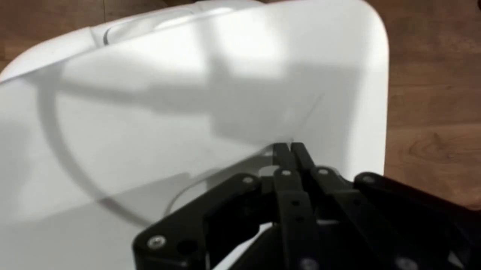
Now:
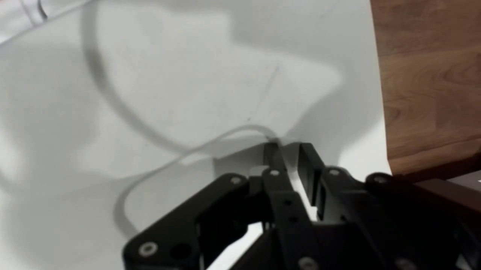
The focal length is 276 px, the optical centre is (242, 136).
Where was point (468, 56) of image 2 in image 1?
[427, 135]
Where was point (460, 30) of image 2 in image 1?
[417, 113]
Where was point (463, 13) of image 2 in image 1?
[418, 100]
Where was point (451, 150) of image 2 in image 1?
hidden
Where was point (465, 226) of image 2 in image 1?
on the gripper
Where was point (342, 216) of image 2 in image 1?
on the gripper
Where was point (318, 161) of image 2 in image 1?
on the gripper
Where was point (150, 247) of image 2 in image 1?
on the gripper
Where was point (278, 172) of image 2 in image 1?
on the gripper
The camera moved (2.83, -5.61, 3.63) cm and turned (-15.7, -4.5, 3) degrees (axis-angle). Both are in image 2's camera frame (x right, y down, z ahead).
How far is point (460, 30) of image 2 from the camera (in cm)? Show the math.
Same point in image 1: (417, 113)
Lens distortion: small
Without the rotation = (417, 113) rotated by (15.7, 4.5, -3) degrees = (459, 18)
Shift in y = 18 − 30 = -12 px
Pixels from centre = 18 − 136 = -118 px
Depth = (focal length × move down − pixels from centre × move ahead) ÷ shift = (276 × (-5.61) − (-118) × 3.63) ÷ (-12) = (-1548.36 − (-428.34)) ÷ (-12) = -1120.02 ÷ (-12) = 93.3 cm
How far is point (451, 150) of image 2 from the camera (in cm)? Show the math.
Same point in image 1: hidden, so can't triangulate
Depth ≈ 101.6 cm
